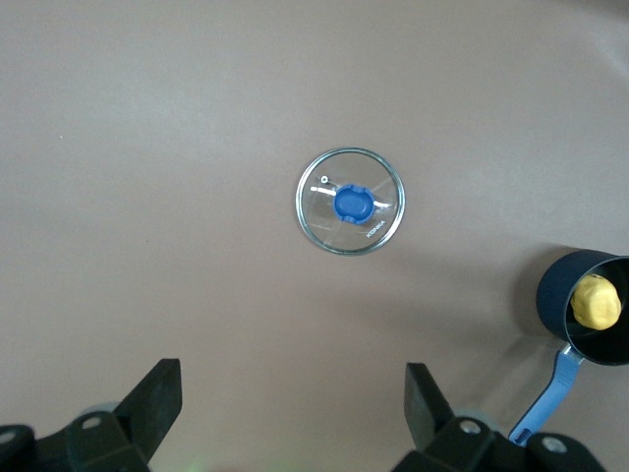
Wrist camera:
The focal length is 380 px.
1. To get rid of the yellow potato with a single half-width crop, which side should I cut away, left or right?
right
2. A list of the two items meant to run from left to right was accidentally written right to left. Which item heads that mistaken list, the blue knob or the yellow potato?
the yellow potato
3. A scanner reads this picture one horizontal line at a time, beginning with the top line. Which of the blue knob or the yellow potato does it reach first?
the blue knob
